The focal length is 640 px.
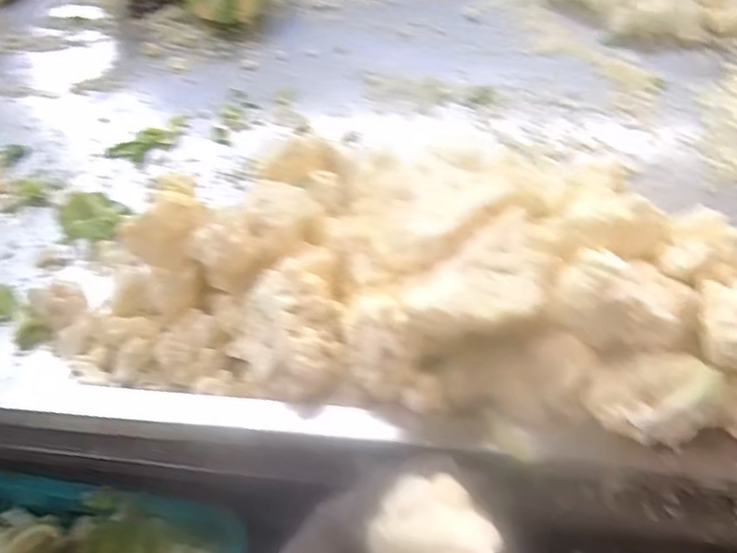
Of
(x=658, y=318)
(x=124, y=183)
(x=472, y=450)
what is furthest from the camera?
(x=124, y=183)

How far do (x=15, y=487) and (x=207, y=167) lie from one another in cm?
44.8

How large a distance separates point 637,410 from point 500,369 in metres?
0.106

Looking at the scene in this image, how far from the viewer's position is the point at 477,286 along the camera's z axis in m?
0.496

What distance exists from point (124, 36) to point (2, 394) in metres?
0.793

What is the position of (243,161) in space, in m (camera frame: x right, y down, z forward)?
(-0.174, -0.159, 0.870)

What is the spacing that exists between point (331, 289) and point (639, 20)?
776 millimetres

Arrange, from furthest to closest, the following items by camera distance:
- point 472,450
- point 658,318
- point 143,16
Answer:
point 143,16 > point 472,450 > point 658,318

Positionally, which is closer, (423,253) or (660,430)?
(660,430)

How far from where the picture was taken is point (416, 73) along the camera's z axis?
38.62 inches

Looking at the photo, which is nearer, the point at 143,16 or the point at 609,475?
the point at 609,475

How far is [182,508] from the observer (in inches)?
25.08

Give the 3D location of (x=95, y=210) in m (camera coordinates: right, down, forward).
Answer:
(-0.337, -0.082, 0.770)

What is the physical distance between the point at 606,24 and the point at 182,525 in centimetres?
95.4

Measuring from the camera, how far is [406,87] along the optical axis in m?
0.960

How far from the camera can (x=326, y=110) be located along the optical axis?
0.938m

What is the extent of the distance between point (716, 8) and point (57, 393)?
1.095m

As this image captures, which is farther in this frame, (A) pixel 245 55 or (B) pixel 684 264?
(A) pixel 245 55

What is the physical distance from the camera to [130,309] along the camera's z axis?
650 millimetres

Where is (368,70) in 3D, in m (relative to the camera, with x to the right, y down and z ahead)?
(-0.001, -0.328, 0.997)

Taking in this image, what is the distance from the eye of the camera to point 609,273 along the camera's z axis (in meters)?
0.489

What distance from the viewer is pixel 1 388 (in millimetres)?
558

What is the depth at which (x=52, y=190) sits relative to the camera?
0.826m
